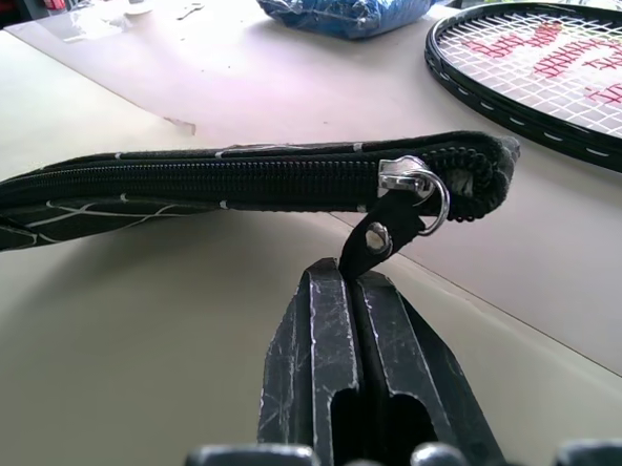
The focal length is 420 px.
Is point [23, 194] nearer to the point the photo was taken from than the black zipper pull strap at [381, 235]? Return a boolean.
False
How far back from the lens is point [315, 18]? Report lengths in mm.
The depth is 415 mm.
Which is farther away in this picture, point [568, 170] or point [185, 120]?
The more distant is point [185, 120].
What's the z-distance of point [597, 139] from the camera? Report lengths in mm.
It's roughly 249 mm from the lens.
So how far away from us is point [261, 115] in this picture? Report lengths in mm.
Maybe 313 mm.
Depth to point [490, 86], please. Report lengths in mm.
The camera is 311 mm from point [490, 86].
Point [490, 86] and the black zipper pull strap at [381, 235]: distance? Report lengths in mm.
About 282 mm.
